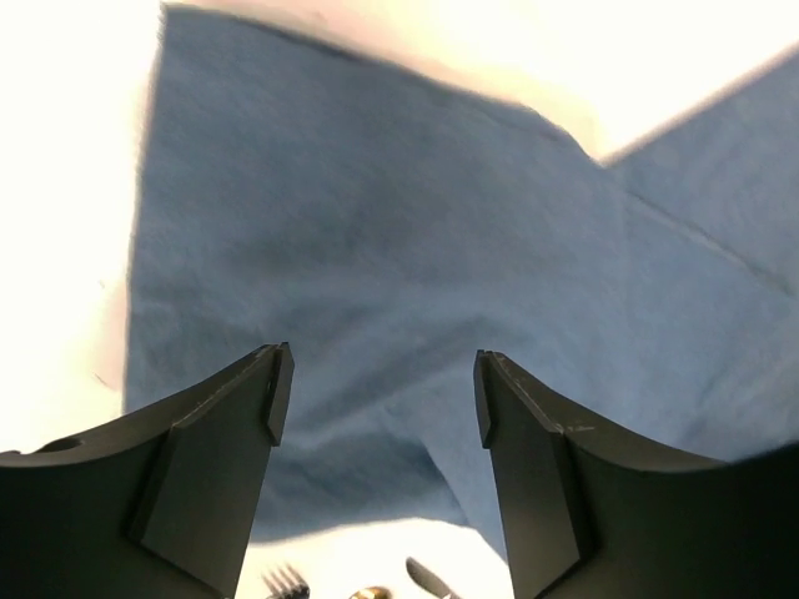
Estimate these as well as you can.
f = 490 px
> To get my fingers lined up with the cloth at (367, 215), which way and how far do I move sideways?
left by 1.0 cm
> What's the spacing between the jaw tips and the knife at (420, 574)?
approximately 36.8 cm
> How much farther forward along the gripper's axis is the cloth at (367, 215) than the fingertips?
approximately 10.2 cm
